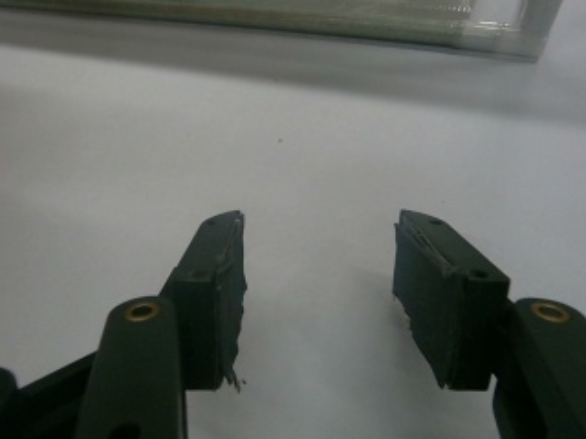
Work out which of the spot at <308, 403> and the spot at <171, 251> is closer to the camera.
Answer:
the spot at <308, 403>
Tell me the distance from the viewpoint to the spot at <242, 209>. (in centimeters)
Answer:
14.8 centimeters
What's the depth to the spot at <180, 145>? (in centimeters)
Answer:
17.2 centimeters
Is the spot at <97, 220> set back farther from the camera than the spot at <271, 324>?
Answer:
yep
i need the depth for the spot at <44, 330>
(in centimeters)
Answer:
13.0 centimeters
